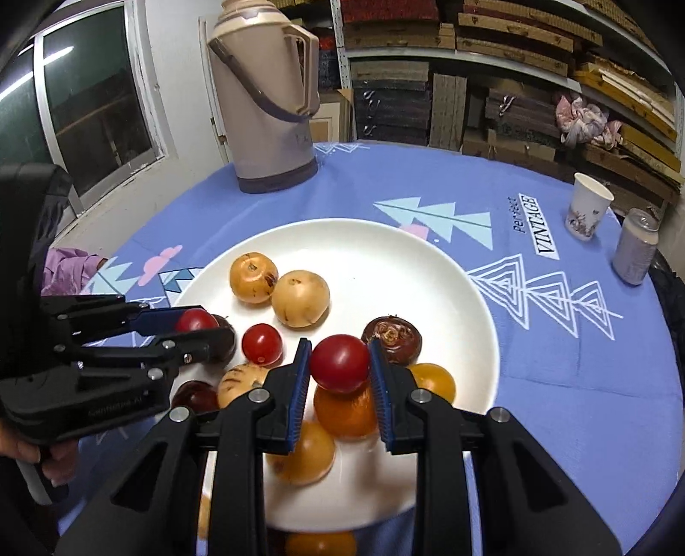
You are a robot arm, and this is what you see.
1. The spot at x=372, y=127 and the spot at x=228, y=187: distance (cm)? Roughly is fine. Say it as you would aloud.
one hundred two centimetres
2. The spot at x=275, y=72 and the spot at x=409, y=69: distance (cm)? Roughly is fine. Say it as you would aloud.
one hundred centimetres
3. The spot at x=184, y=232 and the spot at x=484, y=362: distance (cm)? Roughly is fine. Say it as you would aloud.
forty-three centimetres
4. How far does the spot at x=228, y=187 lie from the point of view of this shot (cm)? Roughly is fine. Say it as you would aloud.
forty-seven centimetres
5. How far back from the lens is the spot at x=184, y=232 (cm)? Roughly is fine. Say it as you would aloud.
thirty-seven centimetres
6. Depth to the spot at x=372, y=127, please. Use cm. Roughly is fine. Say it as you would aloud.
one hundred nineteen centimetres
